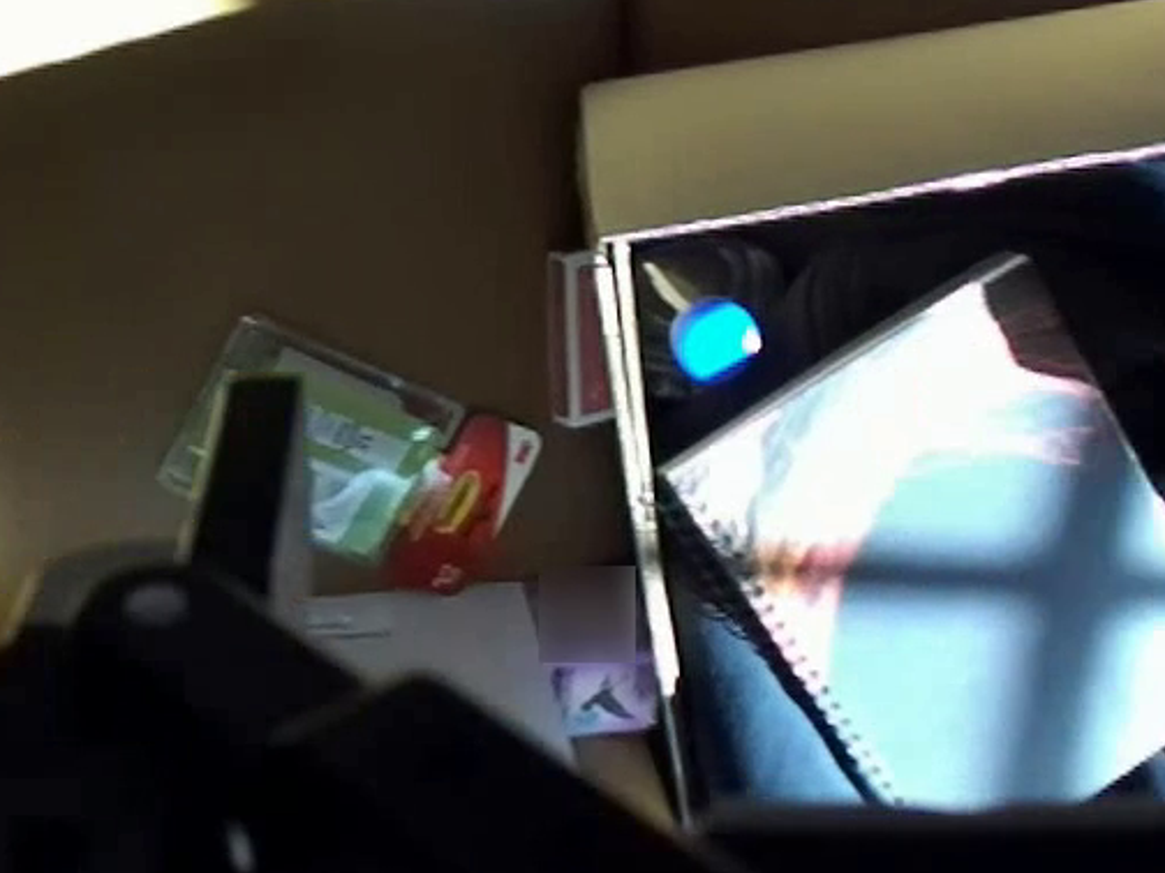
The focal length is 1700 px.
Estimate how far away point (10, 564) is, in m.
0.857
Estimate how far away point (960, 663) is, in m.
0.647
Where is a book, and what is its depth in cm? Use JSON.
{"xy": [939, 536], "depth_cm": 63.4}
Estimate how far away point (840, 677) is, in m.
0.641
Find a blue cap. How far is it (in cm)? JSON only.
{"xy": [713, 333], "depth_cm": 62.6}
